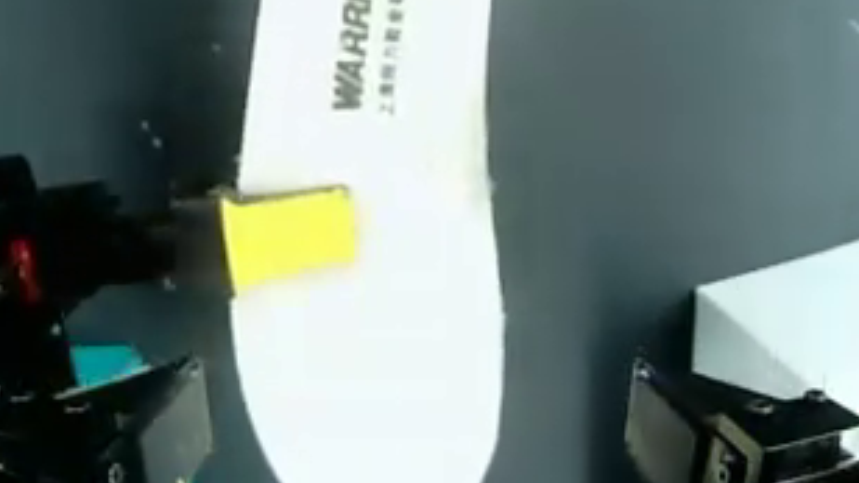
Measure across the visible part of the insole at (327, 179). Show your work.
Physical size ≈ 7.3 cm
Opposite edges: (237, 182), (485, 176)
Apparent size = √((485 − 237)² + (182 − 176)²) = 248 px
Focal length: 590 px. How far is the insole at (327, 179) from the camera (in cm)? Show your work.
Distance = focal length × physical size / apparent size = 590 × 7.3 / 248 = 17.4 cm
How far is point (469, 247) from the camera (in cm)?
17.6
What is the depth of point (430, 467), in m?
0.180
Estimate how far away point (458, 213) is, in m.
0.174
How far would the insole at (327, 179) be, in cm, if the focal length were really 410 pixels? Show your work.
Distance = focal length × physical size / apparent size = 410 × 7.3 / 248 = 12.1 cm
